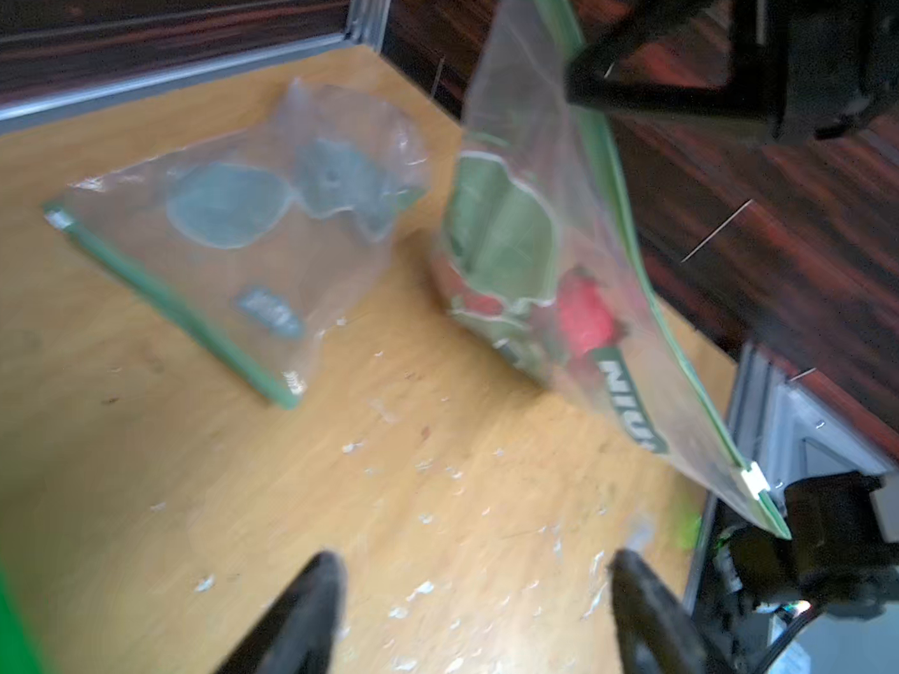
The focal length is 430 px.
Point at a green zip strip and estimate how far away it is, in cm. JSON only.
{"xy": [168, 303], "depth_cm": 34.2}
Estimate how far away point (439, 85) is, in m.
0.667
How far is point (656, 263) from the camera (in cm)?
62.7
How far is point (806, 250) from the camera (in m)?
0.516
